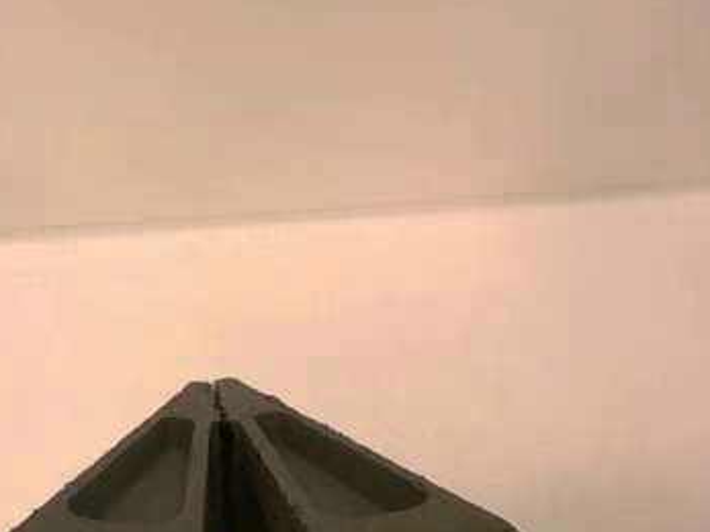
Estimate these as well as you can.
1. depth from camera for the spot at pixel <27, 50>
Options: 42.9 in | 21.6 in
21.6 in
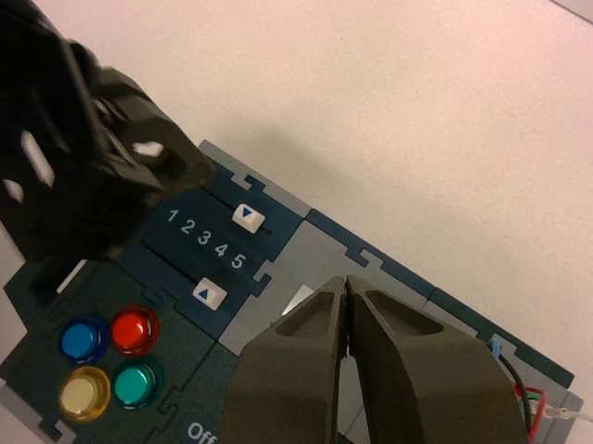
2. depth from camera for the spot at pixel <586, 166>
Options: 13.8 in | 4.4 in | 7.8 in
13.8 in
